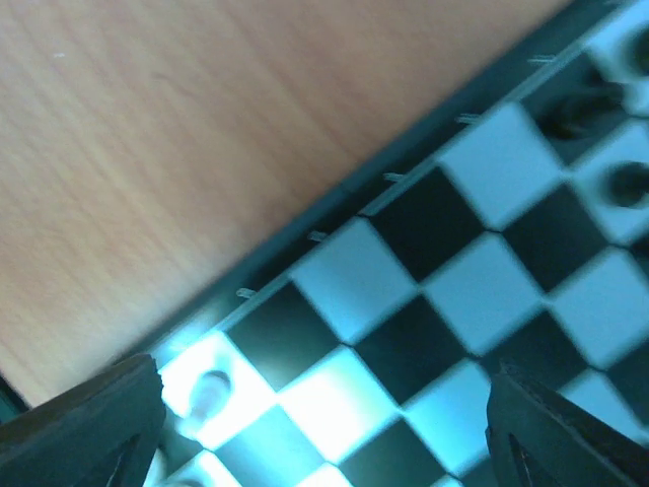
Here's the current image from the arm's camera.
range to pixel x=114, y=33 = 0.146 metres.
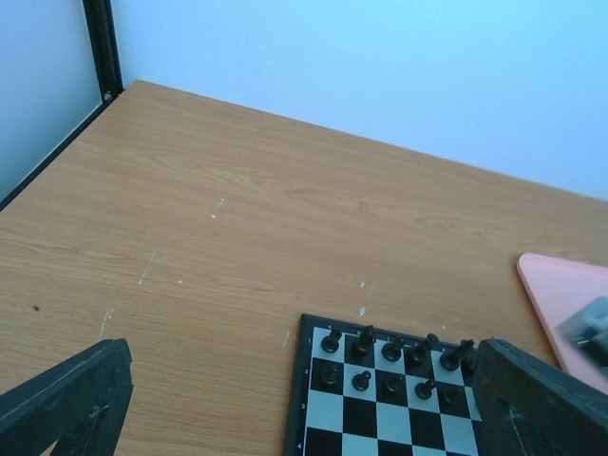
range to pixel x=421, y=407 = 0.346 metres.
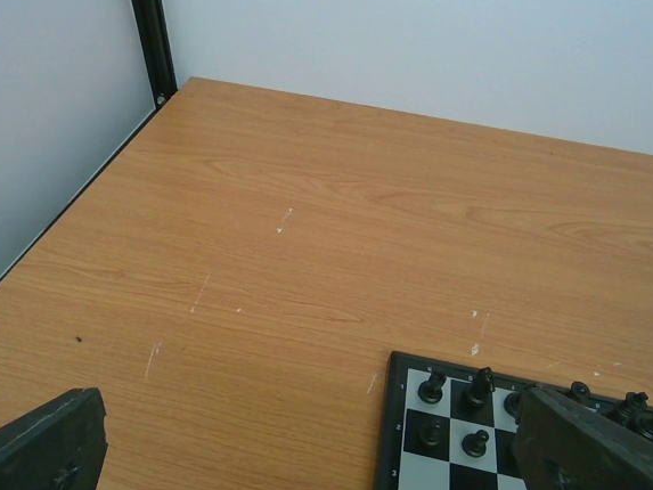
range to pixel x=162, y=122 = 0.583 metres.
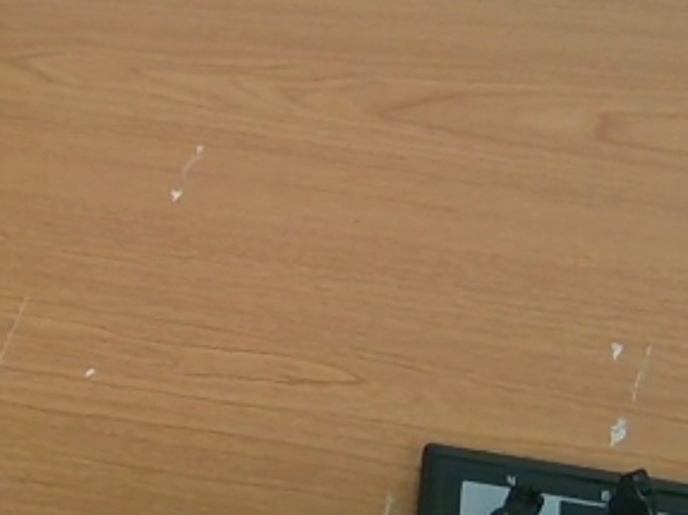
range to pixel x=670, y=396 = 0.376 metres.
